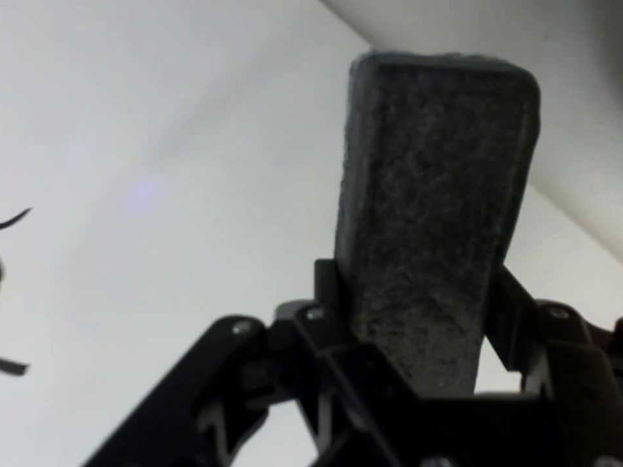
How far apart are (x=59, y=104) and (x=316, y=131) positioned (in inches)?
5.93

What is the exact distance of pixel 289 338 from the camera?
4.76 inches

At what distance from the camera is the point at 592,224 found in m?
0.495

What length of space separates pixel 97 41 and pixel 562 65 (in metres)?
0.395

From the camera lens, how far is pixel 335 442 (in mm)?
86

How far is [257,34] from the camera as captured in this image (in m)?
0.317

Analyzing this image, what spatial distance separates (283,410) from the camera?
0.251m

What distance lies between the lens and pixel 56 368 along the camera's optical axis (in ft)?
0.745

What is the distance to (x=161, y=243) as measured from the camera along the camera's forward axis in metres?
0.257

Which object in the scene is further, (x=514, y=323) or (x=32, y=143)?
(x=32, y=143)

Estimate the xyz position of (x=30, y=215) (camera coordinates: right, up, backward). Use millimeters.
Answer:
(-138, 9, -235)

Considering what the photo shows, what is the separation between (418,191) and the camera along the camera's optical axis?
13.1cm

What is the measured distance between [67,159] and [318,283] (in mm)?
174

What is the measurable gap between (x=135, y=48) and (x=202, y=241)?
0.390 ft

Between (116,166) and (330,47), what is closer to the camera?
(116,166)

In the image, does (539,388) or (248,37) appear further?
(248,37)

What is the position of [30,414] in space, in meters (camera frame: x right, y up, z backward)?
(-0.129, -0.084, -0.221)

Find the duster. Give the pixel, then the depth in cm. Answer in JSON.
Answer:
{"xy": [437, 181], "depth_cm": 13.0}
